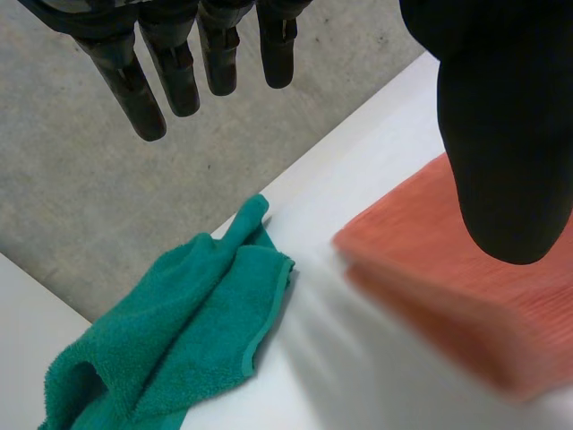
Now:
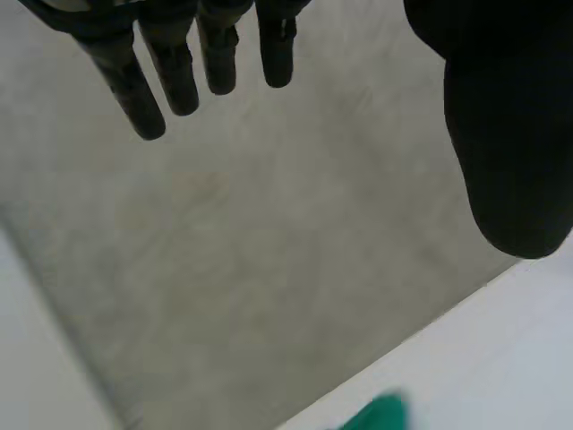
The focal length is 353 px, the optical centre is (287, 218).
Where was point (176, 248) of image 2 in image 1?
[39, 105]
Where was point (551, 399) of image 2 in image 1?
[366, 169]
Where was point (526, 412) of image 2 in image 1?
[347, 183]
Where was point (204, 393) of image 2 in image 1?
[110, 239]
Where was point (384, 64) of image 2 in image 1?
out of view
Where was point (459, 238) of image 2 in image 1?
[333, 63]
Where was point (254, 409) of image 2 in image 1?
[161, 245]
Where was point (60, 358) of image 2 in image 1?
out of view
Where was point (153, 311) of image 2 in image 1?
[35, 172]
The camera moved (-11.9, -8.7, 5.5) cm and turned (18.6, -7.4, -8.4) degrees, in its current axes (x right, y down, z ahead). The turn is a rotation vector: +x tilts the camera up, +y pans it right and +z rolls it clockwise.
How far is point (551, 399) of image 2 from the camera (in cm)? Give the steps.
Same point in image 1: (366, 169)
Lens distortion: small
With the camera's turn undone = (366, 169) rotated by (-18.6, 7.4, 8.4) degrees = (415, 301)
Shift in x = 415 − 551 = -136 px
Pixels from centre = 415 − 287 = 128 px
Depth = (focal length × move right − pixels from centre × move ahead) ÷ shift = (353 × (-11.9) − 128 × 5.5) ÷ (-136) = (-4200.7 − 704) ÷ (-136) = -4904.7 ÷ (-136) = 36.1 cm
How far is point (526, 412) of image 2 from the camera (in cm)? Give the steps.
Same point in image 1: (347, 183)
Lens distortion: small
With the camera's turn undone = (347, 183) rotated by (-18.6, 7.4, 8.4) degrees = (394, 313)
Shift in x = 394 − 526 = -132 px
Pixels from centre = 394 − 287 = 107 px
Depth = (focal length × move right − pixels from centre × move ahead) ÷ shift = (353 × (-11.9) − 107 × 5.5) ÷ (-132) = (-4200.7 − 588.5) ÷ (-132) = -4789.2 ÷ (-132) = 36.3 cm
